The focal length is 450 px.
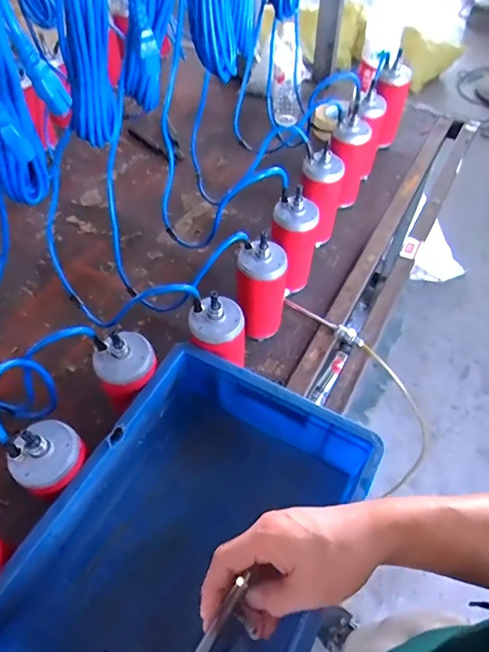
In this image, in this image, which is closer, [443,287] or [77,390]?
[77,390]

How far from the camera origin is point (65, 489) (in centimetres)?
51.3

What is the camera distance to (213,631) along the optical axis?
36.9cm

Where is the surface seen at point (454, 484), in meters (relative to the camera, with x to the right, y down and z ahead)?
(0.637, 0.482, 1.370)

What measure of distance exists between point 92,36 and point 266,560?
55.2 centimetres

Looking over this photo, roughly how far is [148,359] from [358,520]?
32.1 centimetres

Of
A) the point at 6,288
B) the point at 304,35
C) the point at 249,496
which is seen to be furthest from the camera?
the point at 304,35

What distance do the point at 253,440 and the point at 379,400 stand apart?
1012 millimetres

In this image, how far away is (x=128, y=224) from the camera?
95.3 cm

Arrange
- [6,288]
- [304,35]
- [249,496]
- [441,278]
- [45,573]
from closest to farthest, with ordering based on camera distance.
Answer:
[45,573] < [249,496] < [6,288] < [304,35] < [441,278]

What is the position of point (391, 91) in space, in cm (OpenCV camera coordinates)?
(34.1, -54.5, 104.9)

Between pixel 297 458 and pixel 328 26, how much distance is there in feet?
3.430

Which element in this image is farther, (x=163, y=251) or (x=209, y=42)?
(x=163, y=251)

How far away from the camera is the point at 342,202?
945 mm

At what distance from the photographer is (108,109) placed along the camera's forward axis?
22.32 inches

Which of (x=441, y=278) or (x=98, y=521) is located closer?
(x=98, y=521)

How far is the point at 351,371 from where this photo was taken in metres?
0.760

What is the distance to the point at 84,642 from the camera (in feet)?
1.633

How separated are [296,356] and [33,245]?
0.572 meters

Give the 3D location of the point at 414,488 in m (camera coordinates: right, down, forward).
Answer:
(0.501, 0.480, 1.336)

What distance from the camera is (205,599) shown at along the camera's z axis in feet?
1.197

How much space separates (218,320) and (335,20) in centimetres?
91.7

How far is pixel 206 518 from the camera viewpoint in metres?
0.592
